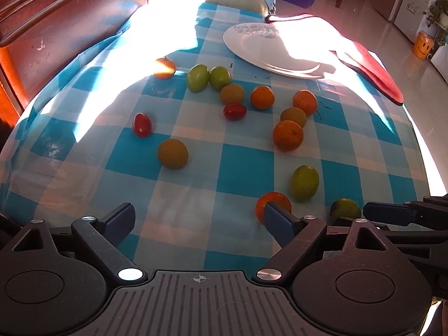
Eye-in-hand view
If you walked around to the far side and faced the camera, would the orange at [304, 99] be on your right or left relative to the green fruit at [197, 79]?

Left

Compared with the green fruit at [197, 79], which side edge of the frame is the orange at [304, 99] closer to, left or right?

Right

